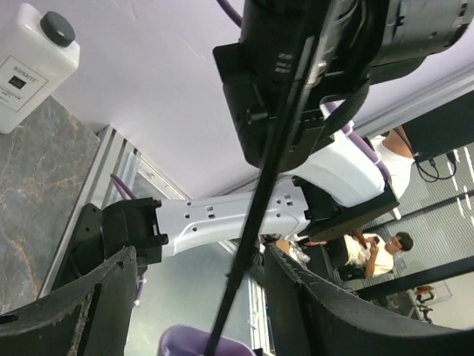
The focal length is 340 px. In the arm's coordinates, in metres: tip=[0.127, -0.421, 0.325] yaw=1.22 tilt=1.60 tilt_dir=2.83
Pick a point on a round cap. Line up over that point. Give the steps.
Round cap: pixel (58, 30)
Going straight down, the gripper lands: left of the image
Offset right in the image ≈ -0.089 m (measured parallel to the ground, though from here the point appears right of the landing spot)
Offset up in the image ≈ 0.303 m
Image right, in the arm's axes = (cos(yaw), sin(yaw)) = (cos(1.22), sin(1.22)) = (0.344, 0.939)
Image up, in the arm's axes = (-sin(yaw), cos(yaw)) = (-0.939, 0.344)
Move = offset right × image right + offset up × image up = -0.089 × (0.344, 0.939) + 0.303 × (-0.939, 0.344) = (-0.315, 0.021) m
Target = tip + move = (0.127, -0.421) + (-0.315, 0.021) = (-0.188, -0.400) m
Distance to move = √((-0.315)² + 0.021²) = 0.316 m
Lined up before the move (within 0.02 m)? 0.316 ≥ 0.02, so no
